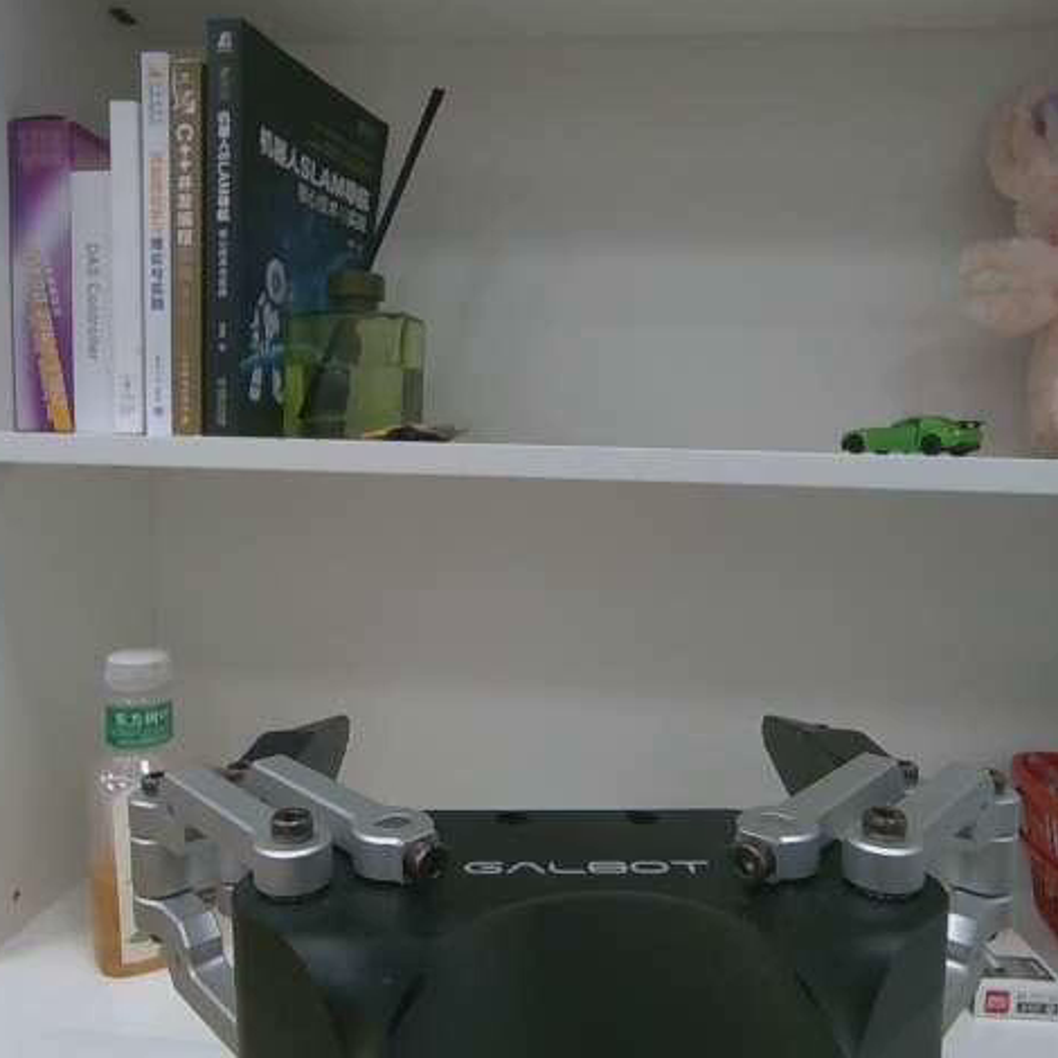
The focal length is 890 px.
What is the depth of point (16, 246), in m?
0.576
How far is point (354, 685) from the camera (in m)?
0.766
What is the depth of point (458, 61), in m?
0.706
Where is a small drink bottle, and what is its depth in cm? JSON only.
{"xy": [138, 730], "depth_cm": 56.2}
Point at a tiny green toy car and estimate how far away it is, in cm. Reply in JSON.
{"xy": [915, 440], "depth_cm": 52.8}
